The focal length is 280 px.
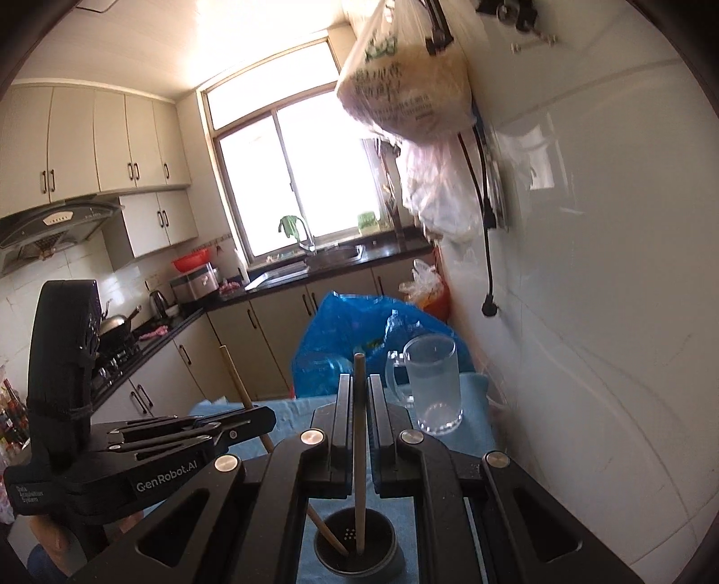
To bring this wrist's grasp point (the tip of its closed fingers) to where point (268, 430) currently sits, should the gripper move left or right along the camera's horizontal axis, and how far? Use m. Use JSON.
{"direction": "left", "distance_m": 0.060}

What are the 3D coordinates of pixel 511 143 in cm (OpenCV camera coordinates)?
(22.0, -23.7, 28.8)

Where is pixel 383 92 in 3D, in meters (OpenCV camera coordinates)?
(0.045, -0.336, 0.323)

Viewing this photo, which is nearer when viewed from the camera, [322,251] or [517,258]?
[517,258]

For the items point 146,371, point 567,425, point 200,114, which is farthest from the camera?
point 200,114

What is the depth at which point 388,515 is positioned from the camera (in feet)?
0.972

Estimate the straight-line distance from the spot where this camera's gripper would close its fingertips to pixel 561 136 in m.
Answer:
0.307

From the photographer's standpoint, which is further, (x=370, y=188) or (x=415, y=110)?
(x=370, y=188)

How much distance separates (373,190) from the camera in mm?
1807

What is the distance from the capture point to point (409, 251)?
4.423 feet

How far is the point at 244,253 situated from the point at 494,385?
1986mm

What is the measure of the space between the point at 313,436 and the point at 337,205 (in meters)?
1.985

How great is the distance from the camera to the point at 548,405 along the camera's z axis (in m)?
0.351

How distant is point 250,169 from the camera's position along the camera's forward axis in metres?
1.833

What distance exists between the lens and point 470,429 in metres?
0.394

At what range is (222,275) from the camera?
2.040 meters

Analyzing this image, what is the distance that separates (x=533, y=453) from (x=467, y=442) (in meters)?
0.196

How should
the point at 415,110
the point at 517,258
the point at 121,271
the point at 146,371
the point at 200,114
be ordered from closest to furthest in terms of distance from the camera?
the point at 415,110 < the point at 517,258 < the point at 146,371 < the point at 121,271 < the point at 200,114

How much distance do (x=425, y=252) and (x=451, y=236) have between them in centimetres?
83.4

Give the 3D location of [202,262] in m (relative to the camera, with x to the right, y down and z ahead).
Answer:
(-1.144, -0.370, 1.832)

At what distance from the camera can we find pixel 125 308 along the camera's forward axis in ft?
4.602

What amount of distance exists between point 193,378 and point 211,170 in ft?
5.062

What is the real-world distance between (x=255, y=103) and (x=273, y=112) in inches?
8.68

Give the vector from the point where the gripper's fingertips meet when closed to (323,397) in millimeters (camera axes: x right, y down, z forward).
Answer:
(-68, 150, 448)

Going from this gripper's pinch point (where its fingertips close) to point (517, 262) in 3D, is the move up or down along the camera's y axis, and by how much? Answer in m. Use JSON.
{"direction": "up", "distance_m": 0.120}

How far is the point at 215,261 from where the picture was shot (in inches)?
79.11

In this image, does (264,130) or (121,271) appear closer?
(121,271)
